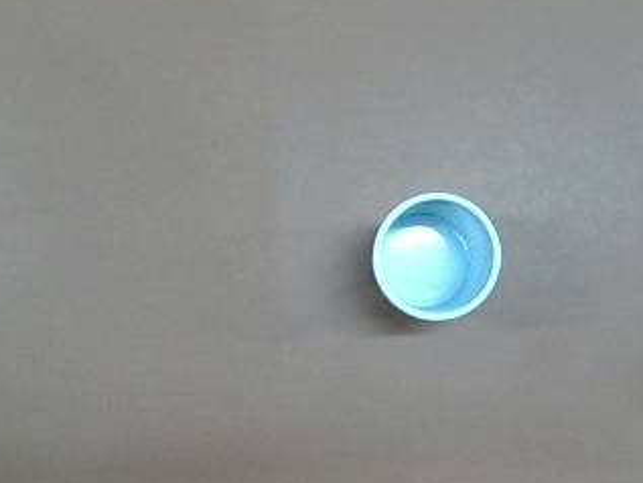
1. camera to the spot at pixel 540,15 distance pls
0.657 m
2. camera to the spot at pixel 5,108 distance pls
0.669 m
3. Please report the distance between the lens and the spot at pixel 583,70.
0.652 m
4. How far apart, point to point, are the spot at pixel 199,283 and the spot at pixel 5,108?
0.213 m
